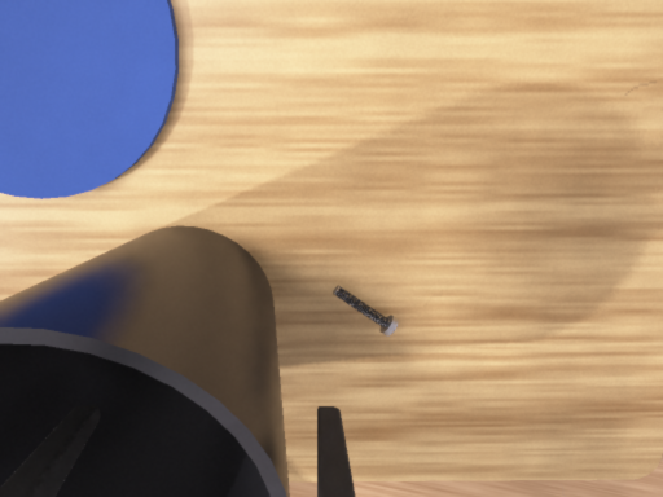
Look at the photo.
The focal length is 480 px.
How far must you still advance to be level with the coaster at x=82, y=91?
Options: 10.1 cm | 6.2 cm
6.2 cm
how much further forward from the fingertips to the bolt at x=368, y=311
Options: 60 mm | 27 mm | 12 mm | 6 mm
60 mm
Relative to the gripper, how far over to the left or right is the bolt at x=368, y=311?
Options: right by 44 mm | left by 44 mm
right by 44 mm
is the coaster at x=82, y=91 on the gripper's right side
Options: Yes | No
No
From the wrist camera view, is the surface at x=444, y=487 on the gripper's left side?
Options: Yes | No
No
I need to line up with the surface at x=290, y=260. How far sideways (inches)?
right by 0.6 in
